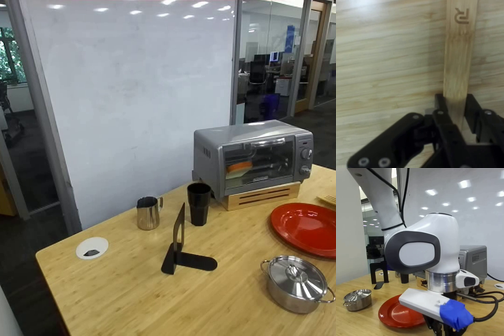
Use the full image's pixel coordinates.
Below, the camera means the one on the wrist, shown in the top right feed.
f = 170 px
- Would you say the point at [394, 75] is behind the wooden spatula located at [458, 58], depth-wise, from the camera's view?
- yes
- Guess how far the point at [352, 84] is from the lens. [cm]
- 17.1 cm
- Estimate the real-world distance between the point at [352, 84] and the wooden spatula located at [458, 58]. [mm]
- 106 mm
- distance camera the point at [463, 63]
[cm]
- 14.2 cm
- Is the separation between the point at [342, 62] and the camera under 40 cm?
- yes
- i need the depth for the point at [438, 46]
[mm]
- 157 mm
